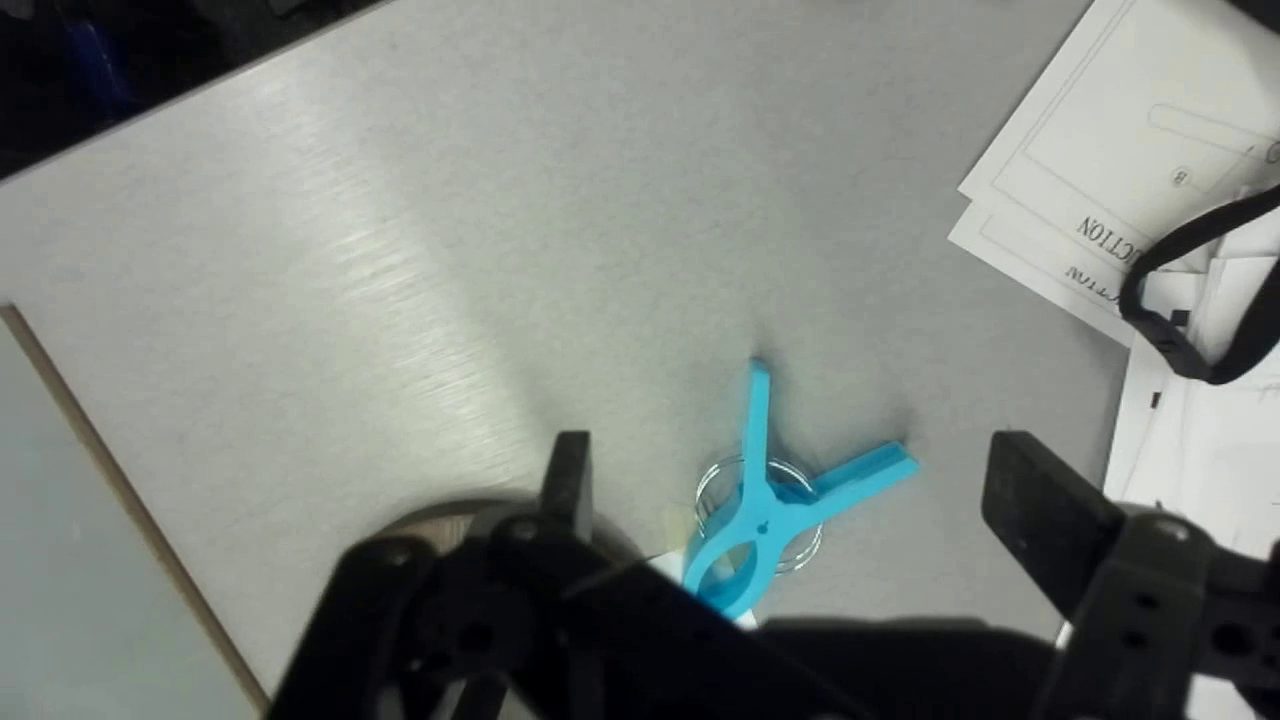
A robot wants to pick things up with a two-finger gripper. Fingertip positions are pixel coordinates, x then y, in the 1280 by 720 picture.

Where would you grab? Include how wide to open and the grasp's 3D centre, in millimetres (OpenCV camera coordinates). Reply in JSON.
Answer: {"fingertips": [[693, 477], [815, 553]], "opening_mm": 65, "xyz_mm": [49, 68, 322]}

